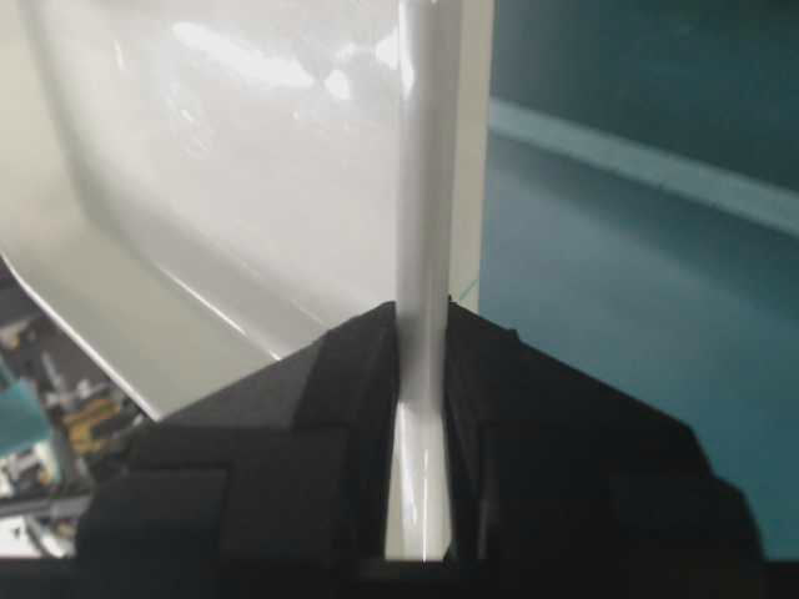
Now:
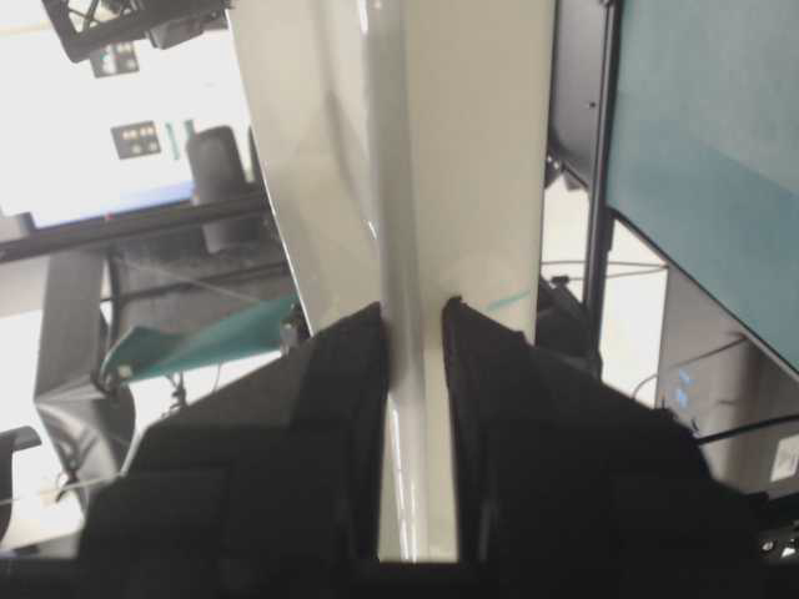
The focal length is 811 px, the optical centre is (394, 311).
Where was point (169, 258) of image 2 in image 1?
out of view
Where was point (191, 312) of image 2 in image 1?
out of view
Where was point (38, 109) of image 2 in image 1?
out of view
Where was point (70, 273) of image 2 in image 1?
out of view
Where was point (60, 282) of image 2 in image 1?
out of view
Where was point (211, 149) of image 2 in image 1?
out of view
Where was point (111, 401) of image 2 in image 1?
out of view
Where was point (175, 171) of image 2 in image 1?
out of view
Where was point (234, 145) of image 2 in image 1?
out of view
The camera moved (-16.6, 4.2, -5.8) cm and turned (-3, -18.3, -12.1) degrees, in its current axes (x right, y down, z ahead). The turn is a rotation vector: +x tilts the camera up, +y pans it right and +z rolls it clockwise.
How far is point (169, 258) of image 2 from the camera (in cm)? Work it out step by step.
Match in image 1: out of view, so can't triangulate
Estimated depth ≈ 357.5 cm
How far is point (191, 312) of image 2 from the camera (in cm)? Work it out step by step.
Match in image 1: out of view, so can't triangulate
Estimated depth ≈ 344.7 cm
